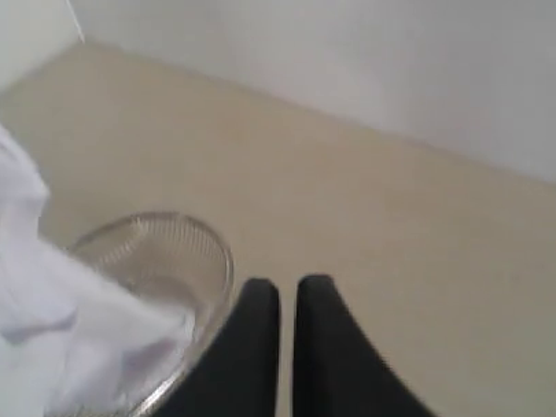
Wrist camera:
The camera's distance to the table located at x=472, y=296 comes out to 669 mm.
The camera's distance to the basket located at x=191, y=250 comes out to 759 mm.
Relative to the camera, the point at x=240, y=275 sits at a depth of 732 mm.
